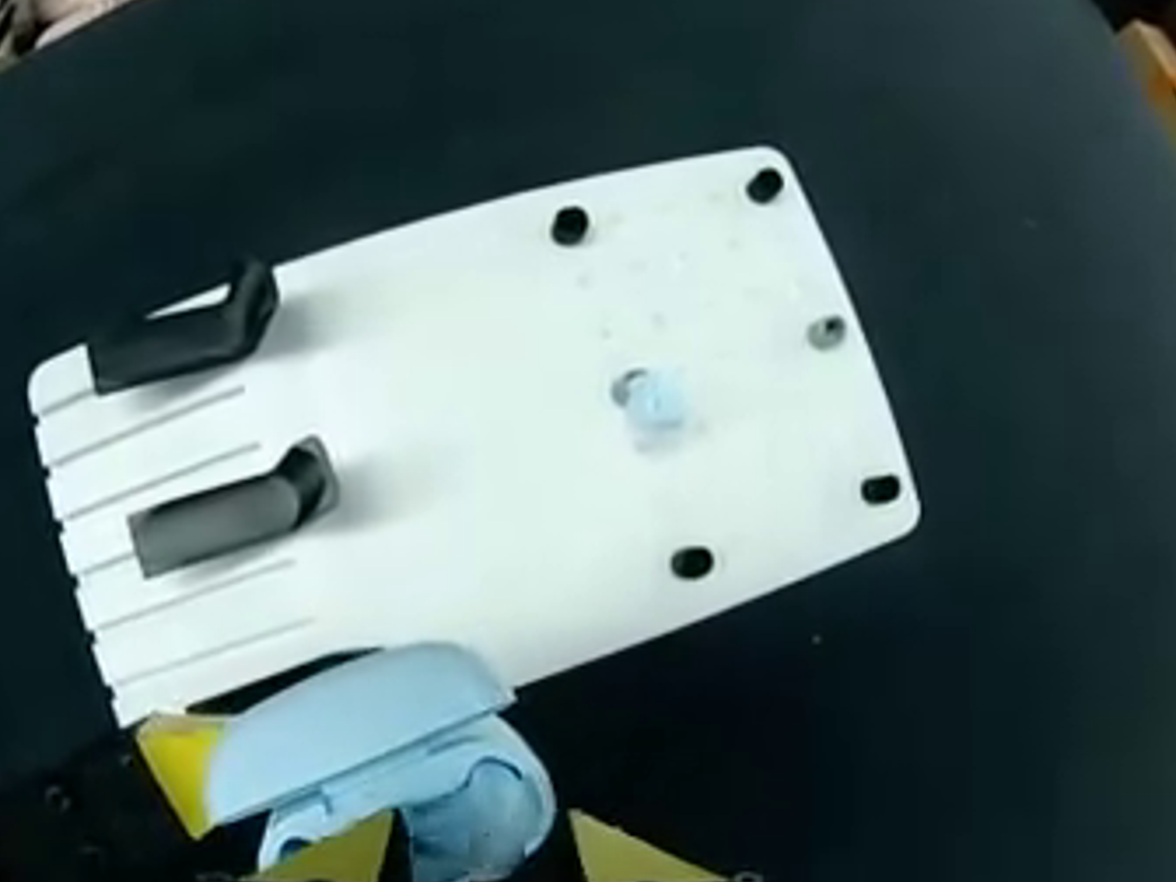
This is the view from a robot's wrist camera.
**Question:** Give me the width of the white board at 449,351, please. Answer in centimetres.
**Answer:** about 15.9 cm

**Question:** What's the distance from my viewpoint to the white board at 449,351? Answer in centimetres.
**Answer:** about 23.7 cm

